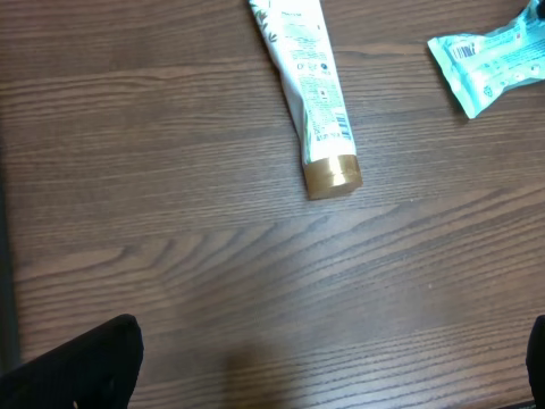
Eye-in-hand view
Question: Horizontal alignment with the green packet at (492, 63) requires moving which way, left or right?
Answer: right

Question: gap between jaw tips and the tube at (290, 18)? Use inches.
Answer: 12.3

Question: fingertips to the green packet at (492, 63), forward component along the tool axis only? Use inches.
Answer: 12.2

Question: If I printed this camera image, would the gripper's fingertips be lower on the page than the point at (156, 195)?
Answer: yes

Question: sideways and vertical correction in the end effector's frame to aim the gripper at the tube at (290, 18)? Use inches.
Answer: 1.4 left; 3.1 up

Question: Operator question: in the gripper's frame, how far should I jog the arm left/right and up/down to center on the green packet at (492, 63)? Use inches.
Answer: 6.3 right; 1.6 up

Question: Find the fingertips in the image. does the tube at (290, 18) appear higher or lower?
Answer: higher

